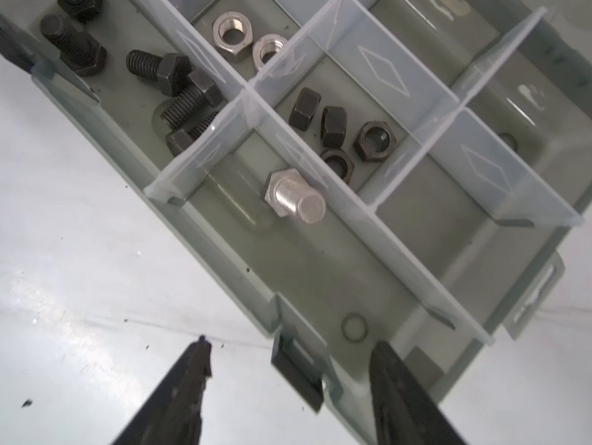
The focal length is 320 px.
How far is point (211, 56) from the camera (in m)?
0.144
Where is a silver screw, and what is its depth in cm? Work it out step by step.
Pixel: (293, 198)
Edges: (269, 175), (317, 222)
Apparent size = √((317 - 269)² + (222 - 175)²) = 67 px
Real size ≈ 3.8 cm
Distance = focal length × real size / apparent size = 320 × 3.8 / 67 = 18.1 cm
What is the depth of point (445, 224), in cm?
19.2
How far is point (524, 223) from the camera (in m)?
0.168
